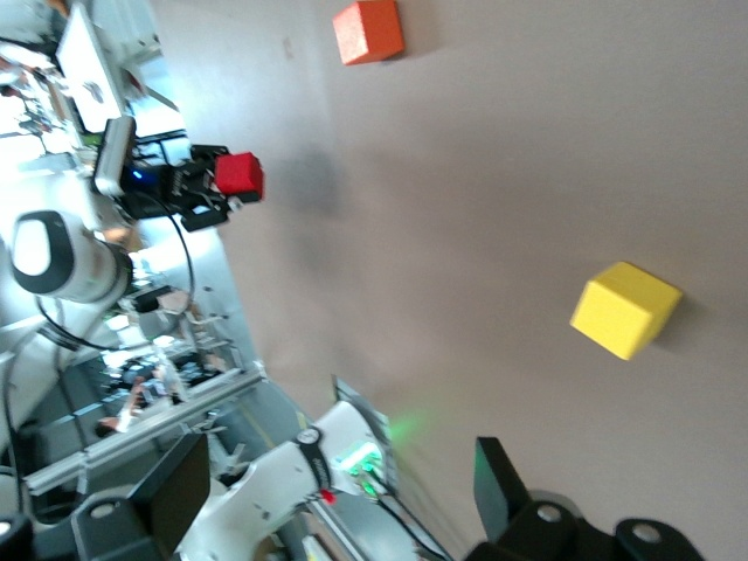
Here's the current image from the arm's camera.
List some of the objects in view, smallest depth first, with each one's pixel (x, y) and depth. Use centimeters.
- yellow cube: [622, 309]; 32.1 cm
- orange cube: [366, 32]; 45.1 cm

